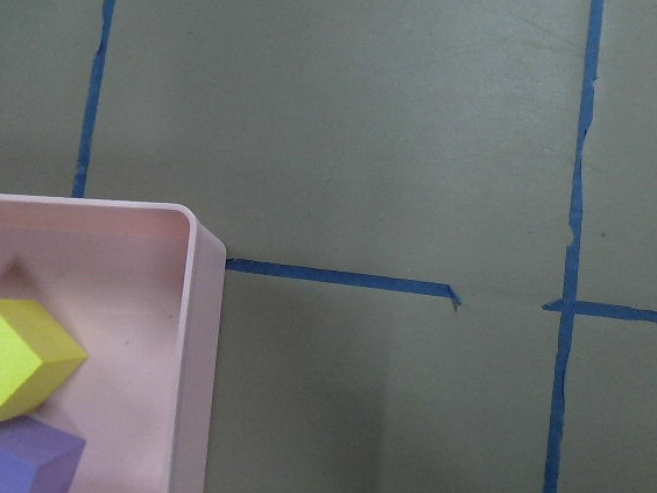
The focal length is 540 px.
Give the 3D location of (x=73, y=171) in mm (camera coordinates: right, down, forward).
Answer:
(-209, -61, 448)

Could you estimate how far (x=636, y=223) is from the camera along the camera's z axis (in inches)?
15.83

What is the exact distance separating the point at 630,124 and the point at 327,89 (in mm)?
237

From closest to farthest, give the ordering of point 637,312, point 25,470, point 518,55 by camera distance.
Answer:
point 25,470 < point 637,312 < point 518,55

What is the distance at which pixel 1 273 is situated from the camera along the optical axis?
0.44 meters

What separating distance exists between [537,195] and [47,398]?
16.20 inches

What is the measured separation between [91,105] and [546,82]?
37.0cm

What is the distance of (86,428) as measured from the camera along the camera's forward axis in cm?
42.4

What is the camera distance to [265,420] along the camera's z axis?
16.24 inches

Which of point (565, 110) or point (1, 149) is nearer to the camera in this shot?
point (565, 110)

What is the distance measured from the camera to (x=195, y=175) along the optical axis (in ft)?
1.44

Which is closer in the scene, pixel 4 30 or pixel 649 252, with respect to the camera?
pixel 649 252

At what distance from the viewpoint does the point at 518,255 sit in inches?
16.05

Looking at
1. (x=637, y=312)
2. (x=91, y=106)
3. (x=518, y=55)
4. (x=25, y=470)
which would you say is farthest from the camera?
(x=91, y=106)

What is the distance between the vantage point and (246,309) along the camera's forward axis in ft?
1.39

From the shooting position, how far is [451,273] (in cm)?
41.1

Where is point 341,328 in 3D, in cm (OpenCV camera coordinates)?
(1.0, 6.3, 41.5)

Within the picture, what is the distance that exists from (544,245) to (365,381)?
17.2cm

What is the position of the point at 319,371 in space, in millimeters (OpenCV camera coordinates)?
(-7, 96, 413)

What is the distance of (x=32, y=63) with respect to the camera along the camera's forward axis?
18.19 inches

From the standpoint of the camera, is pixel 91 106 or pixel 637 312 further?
pixel 91 106

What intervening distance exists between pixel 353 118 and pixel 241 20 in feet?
0.41

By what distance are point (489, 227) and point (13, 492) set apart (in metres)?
0.38
